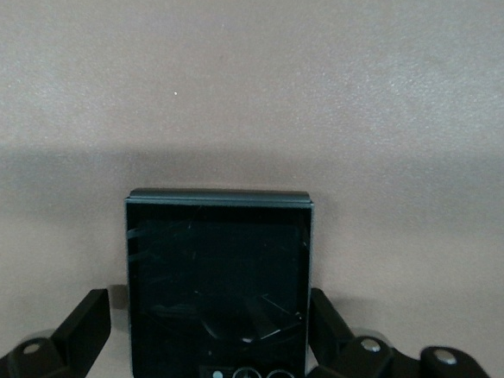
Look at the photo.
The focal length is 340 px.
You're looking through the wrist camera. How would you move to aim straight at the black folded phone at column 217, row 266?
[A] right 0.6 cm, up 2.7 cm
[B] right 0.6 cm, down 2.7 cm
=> A
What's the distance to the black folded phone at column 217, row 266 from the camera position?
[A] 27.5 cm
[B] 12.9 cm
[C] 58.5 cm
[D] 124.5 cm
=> B
